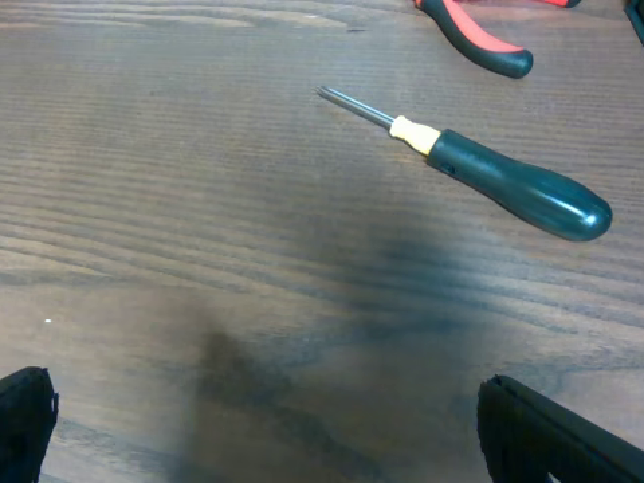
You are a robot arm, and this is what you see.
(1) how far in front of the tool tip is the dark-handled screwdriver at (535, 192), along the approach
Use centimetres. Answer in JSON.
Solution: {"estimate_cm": 10.1}
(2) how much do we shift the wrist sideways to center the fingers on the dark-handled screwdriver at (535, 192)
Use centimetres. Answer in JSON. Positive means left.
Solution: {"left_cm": -11.2}
